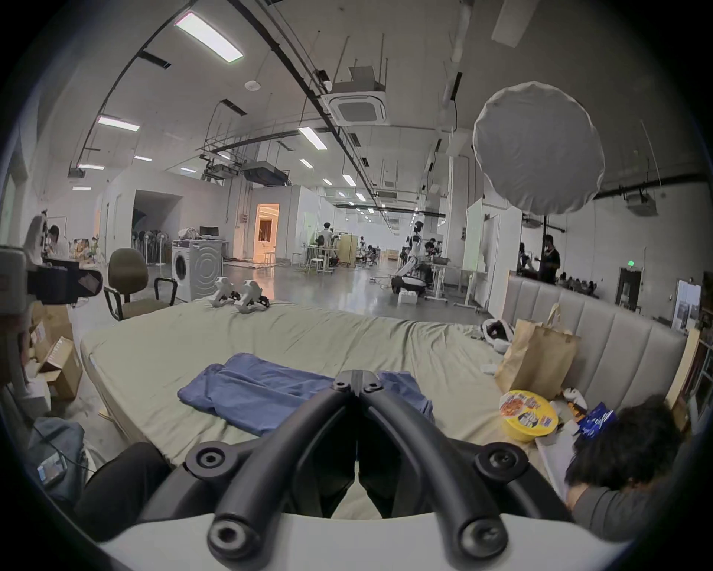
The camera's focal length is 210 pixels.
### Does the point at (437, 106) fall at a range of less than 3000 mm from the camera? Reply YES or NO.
NO

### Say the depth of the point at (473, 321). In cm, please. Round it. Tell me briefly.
In camera coordinates, the point at (473, 321) has a depth of 291 cm.

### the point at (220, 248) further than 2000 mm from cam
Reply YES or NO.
YES

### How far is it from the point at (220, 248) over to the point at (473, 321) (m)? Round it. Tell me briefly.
The distance separating the point at (220, 248) and the point at (473, 321) is roughly 3.91 m.

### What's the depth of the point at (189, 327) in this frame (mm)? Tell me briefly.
Looking through the camera, the point at (189, 327) is about 765 mm away.

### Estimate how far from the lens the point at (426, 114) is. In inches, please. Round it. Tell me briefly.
From where the picture was taken, the point at (426, 114) is about 185 in away.

